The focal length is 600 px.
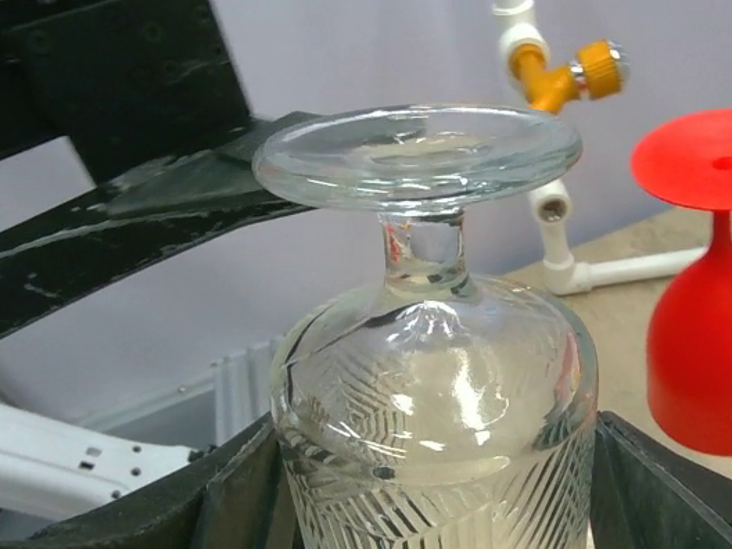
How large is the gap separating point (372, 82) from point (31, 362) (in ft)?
1.579

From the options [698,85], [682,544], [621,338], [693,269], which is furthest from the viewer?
[698,85]

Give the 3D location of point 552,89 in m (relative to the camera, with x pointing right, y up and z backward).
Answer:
(0.130, 0.129, -0.407)

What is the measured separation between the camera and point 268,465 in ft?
0.357

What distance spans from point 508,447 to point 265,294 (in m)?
0.634

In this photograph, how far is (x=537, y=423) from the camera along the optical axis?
100mm

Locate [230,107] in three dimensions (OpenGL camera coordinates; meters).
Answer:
(-0.039, 0.049, -0.186)

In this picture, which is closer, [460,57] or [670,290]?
[670,290]

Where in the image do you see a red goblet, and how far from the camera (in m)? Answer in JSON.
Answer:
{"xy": [718, 315], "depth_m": 0.264}

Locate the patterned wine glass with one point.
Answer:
(440, 413)

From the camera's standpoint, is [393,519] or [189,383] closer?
[393,519]

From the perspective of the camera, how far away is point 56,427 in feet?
1.424

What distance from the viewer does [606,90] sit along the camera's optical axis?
40.1 centimetres

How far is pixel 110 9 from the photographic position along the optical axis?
0.164 m

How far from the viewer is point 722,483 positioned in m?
0.080

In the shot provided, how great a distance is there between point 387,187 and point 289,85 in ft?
1.730

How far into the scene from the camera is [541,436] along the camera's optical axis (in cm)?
10.0

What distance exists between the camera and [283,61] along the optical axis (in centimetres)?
57.6

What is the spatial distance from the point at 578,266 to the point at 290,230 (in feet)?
1.048
